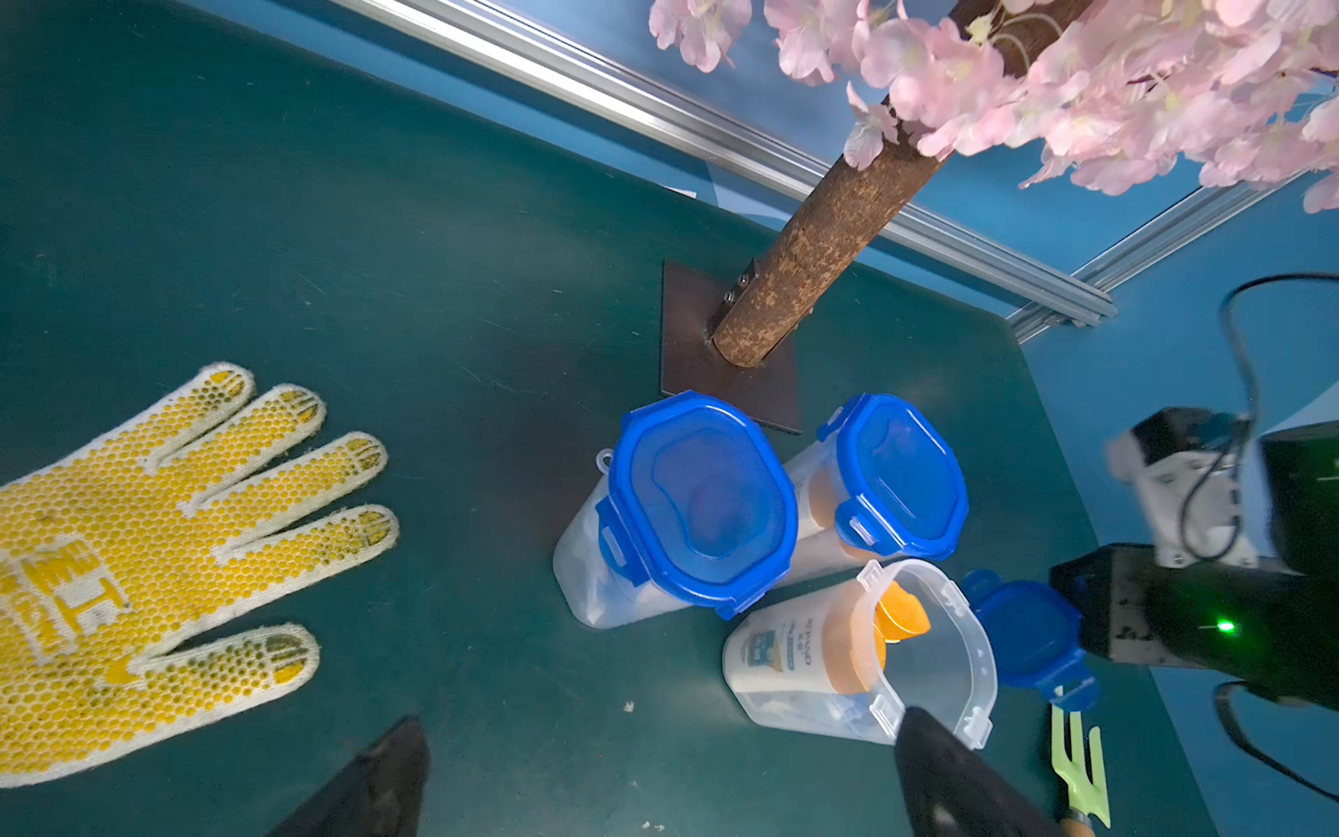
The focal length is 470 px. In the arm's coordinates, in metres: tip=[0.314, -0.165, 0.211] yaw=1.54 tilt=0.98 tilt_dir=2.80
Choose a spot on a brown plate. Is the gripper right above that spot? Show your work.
Brown plate: at (695, 364)
Going straight down, the gripper lands at: (507, 707)
Offset right in the picture ~ 0.122 m
Offset up in the picture ~ 0.242 m
Picture right, in the arm's axes = (cos(yaw), sin(yaw)) = (cos(1.54), sin(1.54)) = (0.031, 1.000)
Picture up, in the arm's axes = (-sin(yaw), cos(yaw)) = (-1.000, 0.031)
Move = offset right * picture right + offset up * picture up = 0.122 * (0.031, 1.000) + 0.242 * (-1.000, 0.031) = (-0.238, 0.130) m
Goal = tip + move = (0.314, -0.165) + (-0.238, 0.130) = (0.076, -0.035) m
Distance to move = sqrt((-0.238)**2 + 0.130**2) = 0.271 m
Lined up (within 0.02 m)? 0.271 >= 0.02, so no
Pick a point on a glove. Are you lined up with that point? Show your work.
Glove: at (144, 566)
Going straight down, the gripper lands at: (507, 707)
Offset right in the picture ~ -0.171 m
Offset up in the picture ~ 0.057 m
Picture right, in the arm's axes = (cos(yaw), sin(yaw)) = (cos(1.54), sin(1.54)) = (0.031, 1.000)
Picture up, in the arm's axes = (-sin(yaw), cos(yaw)) = (-1.000, 0.031)
Move = offset right * picture right + offset up * picture up = -0.171 * (0.031, 1.000) + 0.057 * (-1.000, 0.031) = (-0.062, -0.169) m
Goal = tip + move = (0.314, -0.165) + (-0.062, -0.169) = (0.252, -0.334) m
Distance to move = sqrt((-0.062)**2 + (-0.169)**2) = 0.180 m
Lined up (within 0.02 m)? 0.180 >= 0.02, so no
